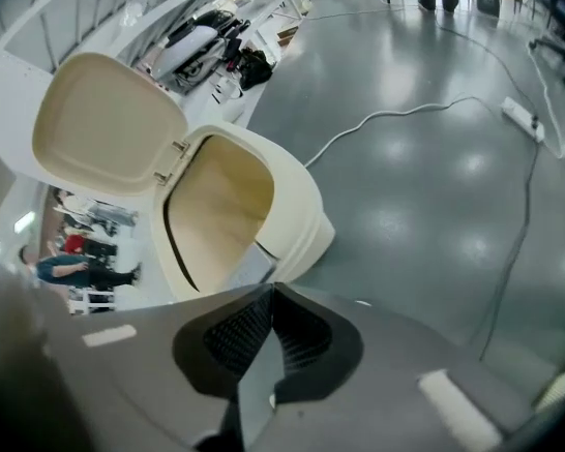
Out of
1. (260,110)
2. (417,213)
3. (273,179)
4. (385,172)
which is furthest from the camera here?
(260,110)

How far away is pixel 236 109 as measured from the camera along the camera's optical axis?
102.3 centimetres

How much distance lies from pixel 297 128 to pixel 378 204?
48.3 centimetres

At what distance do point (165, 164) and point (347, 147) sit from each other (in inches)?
22.26

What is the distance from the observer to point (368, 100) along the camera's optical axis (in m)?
0.497

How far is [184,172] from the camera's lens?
0.857 feet

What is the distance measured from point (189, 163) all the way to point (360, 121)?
61.7 cm

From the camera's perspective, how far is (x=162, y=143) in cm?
21.7

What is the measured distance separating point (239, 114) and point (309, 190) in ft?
4.259

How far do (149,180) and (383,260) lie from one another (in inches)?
23.67

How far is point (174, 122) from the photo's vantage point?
20.5 centimetres

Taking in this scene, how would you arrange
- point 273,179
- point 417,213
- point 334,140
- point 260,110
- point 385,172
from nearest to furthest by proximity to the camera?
point 273,179 → point 417,213 → point 385,172 → point 334,140 → point 260,110

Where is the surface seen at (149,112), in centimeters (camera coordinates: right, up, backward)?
(-22.6, 18.8, -17.4)

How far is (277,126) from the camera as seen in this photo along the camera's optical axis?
2.297 feet

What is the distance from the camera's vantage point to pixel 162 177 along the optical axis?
0.250 meters

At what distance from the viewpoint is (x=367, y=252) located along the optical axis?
1.422 feet

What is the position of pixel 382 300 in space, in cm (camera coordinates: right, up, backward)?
(28.1, -21.5, -38.9)

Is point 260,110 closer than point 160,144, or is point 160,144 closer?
point 160,144

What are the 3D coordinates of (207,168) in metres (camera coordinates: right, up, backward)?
(-0.139, 0.106, -0.261)

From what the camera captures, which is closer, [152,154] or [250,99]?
[152,154]

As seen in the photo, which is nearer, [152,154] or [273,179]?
[273,179]

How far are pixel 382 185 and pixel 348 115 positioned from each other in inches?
13.60

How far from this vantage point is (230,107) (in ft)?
3.242
